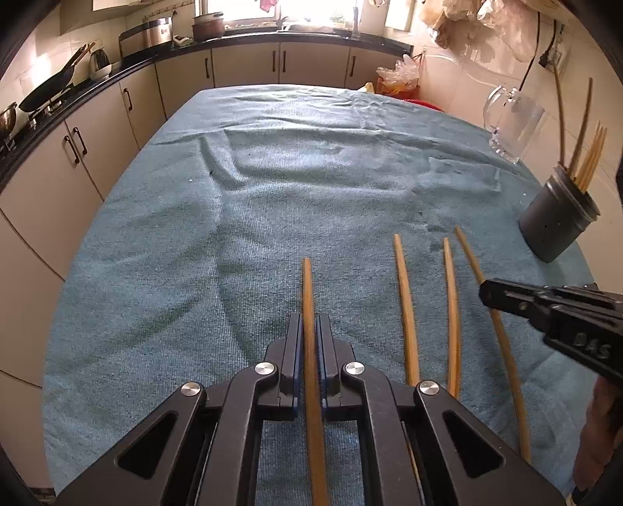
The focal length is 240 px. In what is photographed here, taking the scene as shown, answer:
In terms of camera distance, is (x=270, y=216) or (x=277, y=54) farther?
(x=277, y=54)

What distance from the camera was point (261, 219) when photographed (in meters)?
0.170

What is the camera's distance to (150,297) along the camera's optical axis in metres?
0.127

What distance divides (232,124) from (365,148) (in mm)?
166

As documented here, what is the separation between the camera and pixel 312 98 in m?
0.329

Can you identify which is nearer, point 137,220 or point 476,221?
point 137,220

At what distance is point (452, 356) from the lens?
0.123m

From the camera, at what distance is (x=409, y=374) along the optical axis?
117mm

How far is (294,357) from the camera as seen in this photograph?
86mm

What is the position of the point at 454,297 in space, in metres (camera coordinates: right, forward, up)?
(0.102, 0.146, -0.027)

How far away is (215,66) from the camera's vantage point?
0.911 meters

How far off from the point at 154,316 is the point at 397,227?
18.4 centimetres

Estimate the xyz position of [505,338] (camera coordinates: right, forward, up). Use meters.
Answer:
(0.147, 0.127, -0.059)

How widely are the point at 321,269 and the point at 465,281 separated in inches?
4.53

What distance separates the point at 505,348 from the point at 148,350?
9.43 inches

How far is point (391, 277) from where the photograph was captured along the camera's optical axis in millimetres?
154

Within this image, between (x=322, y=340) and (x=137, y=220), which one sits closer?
(x=322, y=340)
